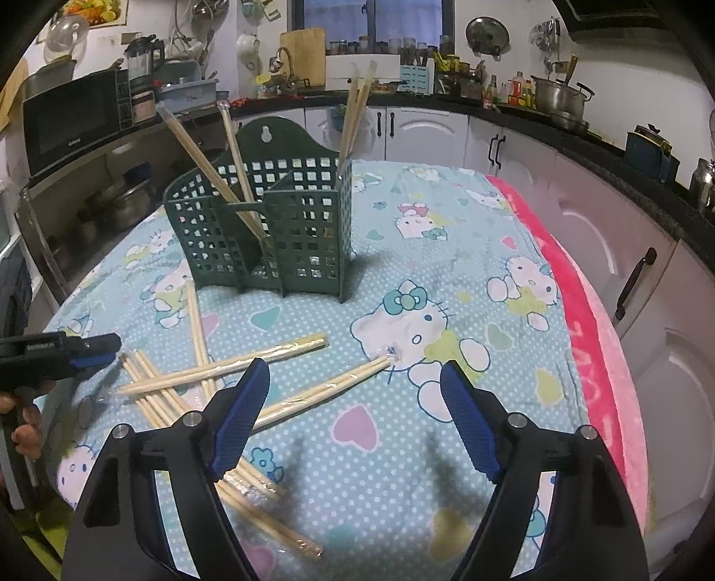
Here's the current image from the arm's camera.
Estimate depth: pixel [414, 234].
A: 344 mm
B: 191 mm
A
From this vantage point, how far off is pixel [564, 136]?
A: 369 mm
B: 1773 mm
C: 809 mm
D: 168 mm
A
How far away from the viewer does pixel [489, 472] sit?
A: 7 mm
B: 60 mm
C: 15 mm
D: 30 mm
B
Give me the range from the camera to pixel [429, 260].
A: 121 mm
B: 191 mm
C: 300 mm
C
What depth would a depth sensor at the camera report for pixel [233, 155]?
A: 455 mm
B: 321 mm
C: 227 mm
D: 643 mm
C
